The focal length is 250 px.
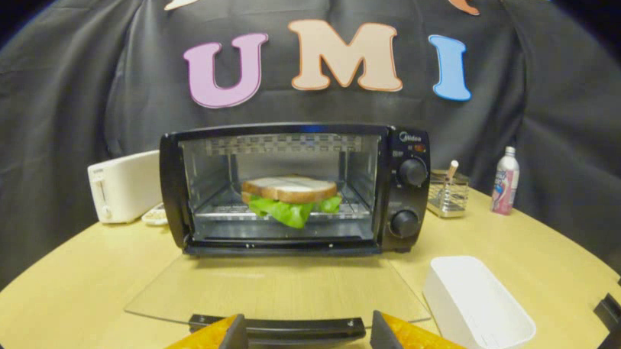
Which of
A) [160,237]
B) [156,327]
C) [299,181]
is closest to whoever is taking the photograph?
[156,327]

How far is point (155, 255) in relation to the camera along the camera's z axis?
1.107 ft

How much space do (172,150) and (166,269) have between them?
19.4 centimetres

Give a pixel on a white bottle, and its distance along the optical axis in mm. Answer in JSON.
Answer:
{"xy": [505, 181], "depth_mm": 498}

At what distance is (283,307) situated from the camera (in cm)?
22.8

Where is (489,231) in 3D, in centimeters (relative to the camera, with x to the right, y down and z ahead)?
(37.9, 11.6, 41.7)

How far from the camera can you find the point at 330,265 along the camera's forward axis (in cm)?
31.2

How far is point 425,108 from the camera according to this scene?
774mm

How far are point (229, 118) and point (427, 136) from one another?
0.680 metres

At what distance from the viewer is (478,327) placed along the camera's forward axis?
0.126 meters

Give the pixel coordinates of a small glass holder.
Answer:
(449, 192)

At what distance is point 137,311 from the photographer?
7.78 inches

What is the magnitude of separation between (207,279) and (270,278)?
3.32 inches

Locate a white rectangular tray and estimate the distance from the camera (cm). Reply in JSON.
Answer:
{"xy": [476, 303], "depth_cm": 15.4}

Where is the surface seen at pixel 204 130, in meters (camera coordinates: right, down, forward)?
(-0.132, -0.068, 0.294)

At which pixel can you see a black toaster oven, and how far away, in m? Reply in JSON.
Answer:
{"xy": [403, 196], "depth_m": 0.308}

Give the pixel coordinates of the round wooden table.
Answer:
(67, 295)

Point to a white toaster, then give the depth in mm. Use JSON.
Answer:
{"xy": [121, 185], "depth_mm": 474}

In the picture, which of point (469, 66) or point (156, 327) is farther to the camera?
point (469, 66)

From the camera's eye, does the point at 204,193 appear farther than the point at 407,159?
Yes

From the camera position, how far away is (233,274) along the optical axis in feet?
0.943

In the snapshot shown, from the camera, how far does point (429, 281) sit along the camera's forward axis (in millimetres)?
224

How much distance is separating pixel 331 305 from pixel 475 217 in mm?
461
